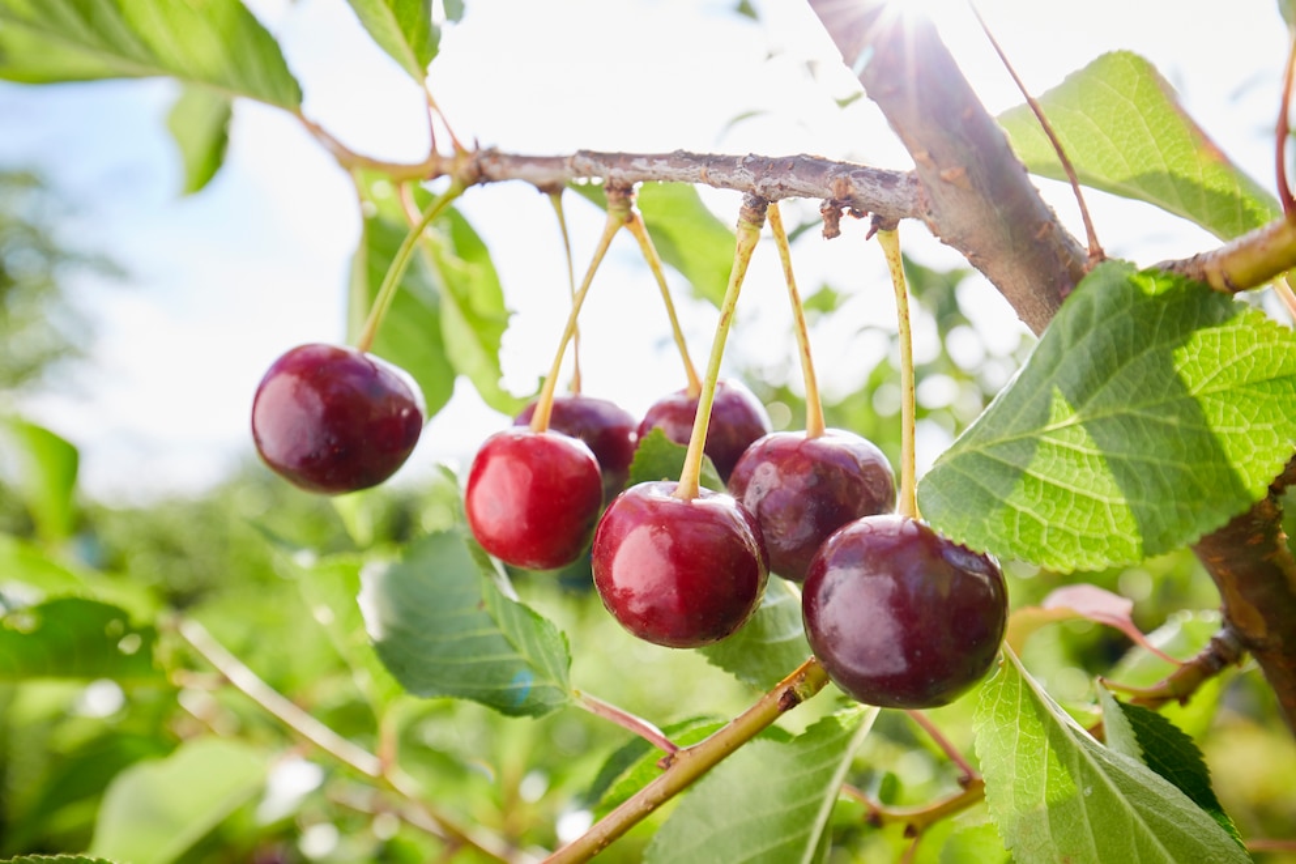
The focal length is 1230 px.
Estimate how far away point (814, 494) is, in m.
0.147
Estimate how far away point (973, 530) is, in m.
0.124
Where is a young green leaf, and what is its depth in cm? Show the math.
Location: (1138, 145)
Edge pixels: (1041, 96), (1277, 216)
Apparent size = sqrt((1277 - 1041)^2 + (216 - 96)^2) = 265 px
Actual size: about 3.4 cm
Depth = focal length * actual size / apparent size = 1230 * 3.4 / 265 = 15.8 cm
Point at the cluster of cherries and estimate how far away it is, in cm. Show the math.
Location: (676, 528)
Edge pixels: (258, 392), (1005, 622)
Apparent size = sqrt((1005 - 258)^2 + (622 - 392)^2) = 782 px
Actual size: about 9.4 cm
Depth = focal length * actual size / apparent size = 1230 * 9.4 / 782 = 14.8 cm
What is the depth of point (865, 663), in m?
0.129
